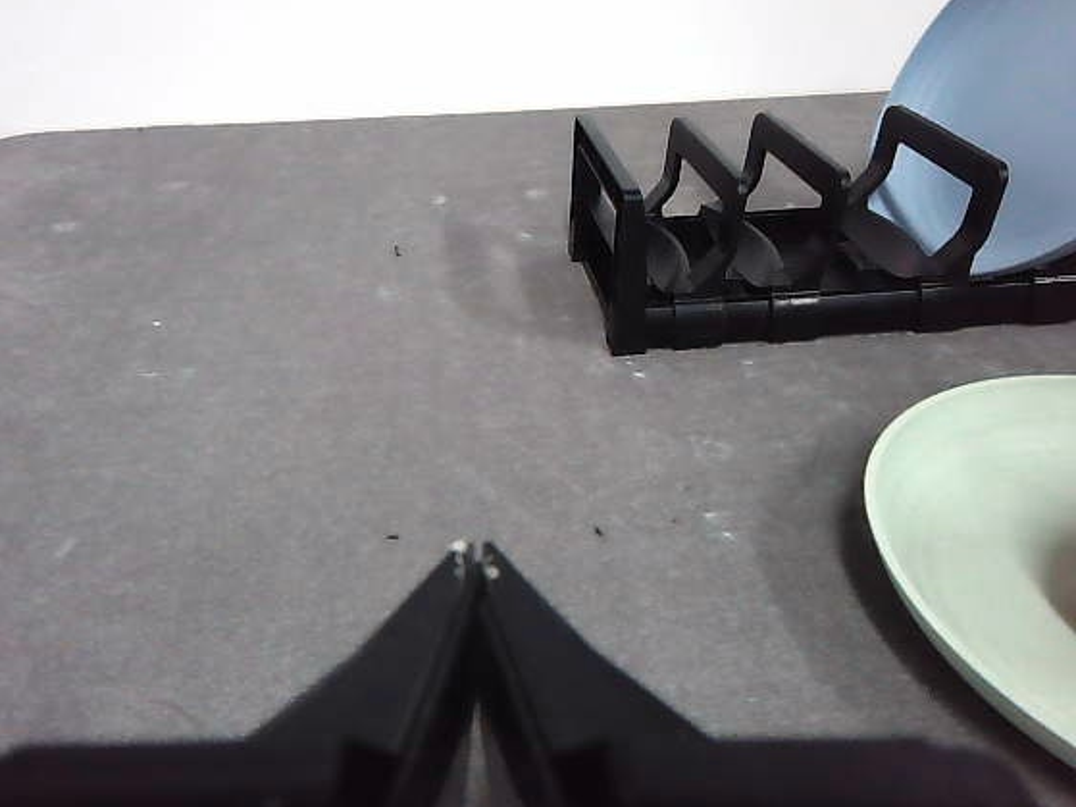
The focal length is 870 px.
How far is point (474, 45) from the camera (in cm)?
73.2
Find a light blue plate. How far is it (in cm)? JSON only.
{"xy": [988, 72], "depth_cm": 46.1}
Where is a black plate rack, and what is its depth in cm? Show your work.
Position in the image: (722, 274)
Opposite edges: (570, 237), (991, 221)
Size in the image = sqrt((991 - 570)^2 + (237 - 221)^2) = 421 px
Physical size ≈ 20.4 cm
Distance from the camera = focal length * physical size / size in the image = 870 * 20.4 / 421 = 42.2 cm
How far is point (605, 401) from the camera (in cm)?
37.7
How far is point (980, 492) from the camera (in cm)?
31.3
